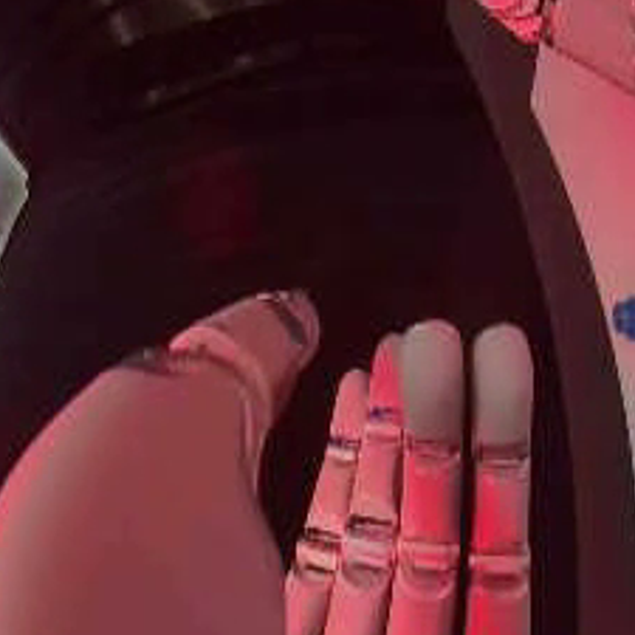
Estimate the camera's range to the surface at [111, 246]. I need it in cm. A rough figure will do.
The surface at [111, 246] sits 105 centimeters from the camera.
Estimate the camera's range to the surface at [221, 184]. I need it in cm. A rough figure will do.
The surface at [221, 184] sits 105 centimeters from the camera.
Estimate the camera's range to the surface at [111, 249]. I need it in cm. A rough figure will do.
The surface at [111, 249] sits 105 centimeters from the camera.
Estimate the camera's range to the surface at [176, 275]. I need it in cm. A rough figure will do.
The surface at [176, 275] sits 93 centimeters from the camera.
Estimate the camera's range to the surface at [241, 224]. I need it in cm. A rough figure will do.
The surface at [241, 224] sits 96 centimeters from the camera.
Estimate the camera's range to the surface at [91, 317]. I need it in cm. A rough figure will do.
The surface at [91, 317] sits 93 centimeters from the camera.
